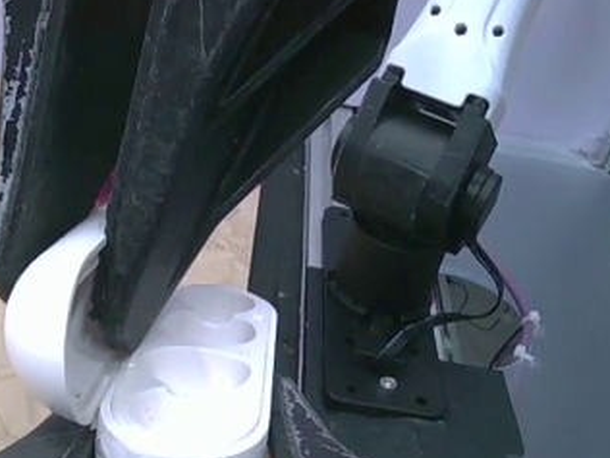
- Now determine: the point at (161, 14) or the point at (228, 145), which is farther from the camera?
- the point at (228, 145)
- Now determine: the point at (296, 87) or the point at (27, 111), which is farther from the camera?
- the point at (296, 87)
- Now determine: the point at (514, 327) or the point at (222, 18), which is farther from the camera?
- the point at (514, 327)
- Guess how far the point at (213, 18) is from the lens.
- 0.099 meters
- How far from the point at (161, 14) is the point at (222, 18)?
- 0.008 meters
- need distance the point at (228, 145) to the point at (213, 18)
- 0.028 meters
- What's the spatial distance between the point at (514, 327) and the point at (296, 87)?
- 0.407 meters
